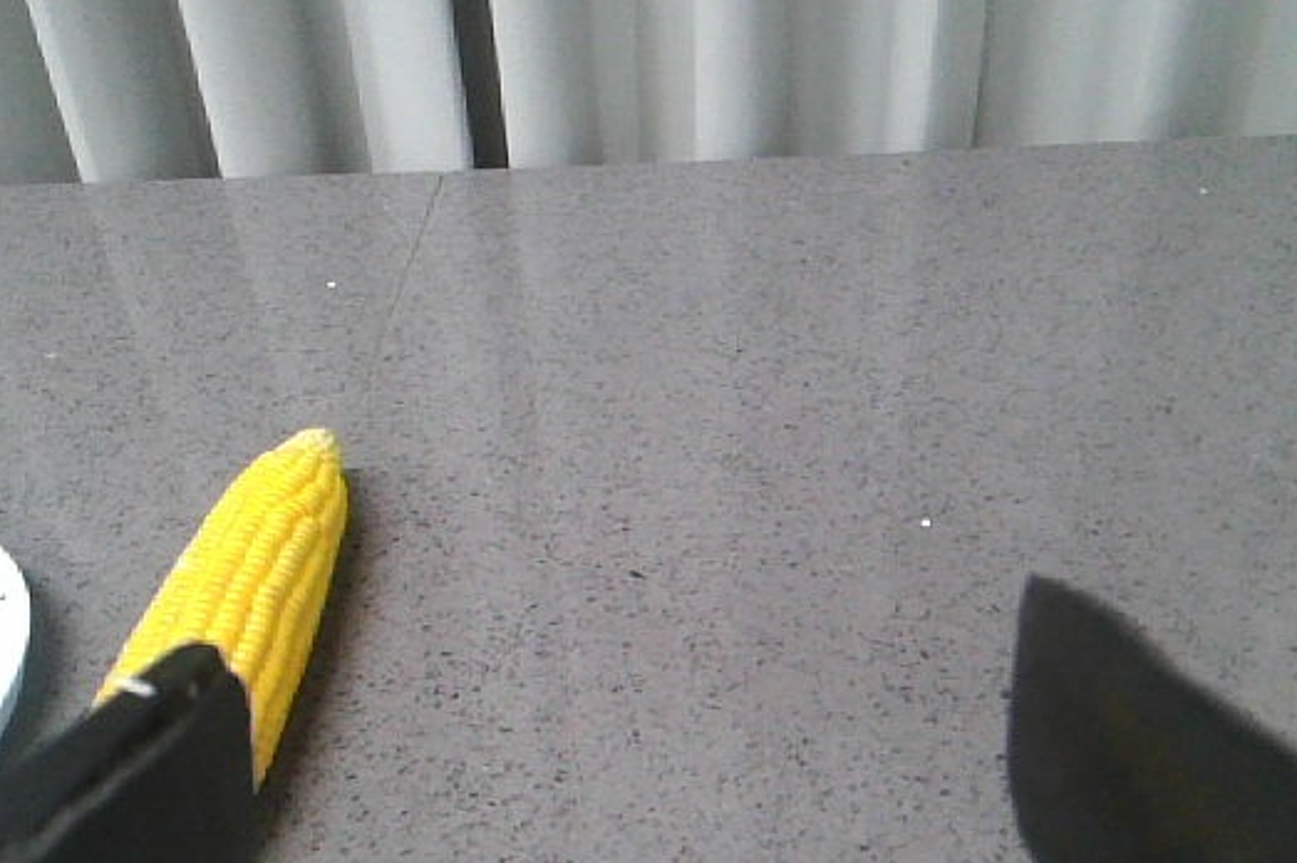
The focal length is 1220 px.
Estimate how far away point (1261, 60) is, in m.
0.707
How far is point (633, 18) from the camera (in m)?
0.709
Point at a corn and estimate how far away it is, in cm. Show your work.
Position in the image: (246, 576)
Edges: (183, 549), (319, 622)
Size in pixels = √((319 - 183)² + (622 - 549)²) = 154 px
Real size ≈ 4.8 cm
Distance from the camera = focal length · real size / size in pixels = 1220 · 4.8 / 154 = 38.0 cm
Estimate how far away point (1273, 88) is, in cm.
71.3
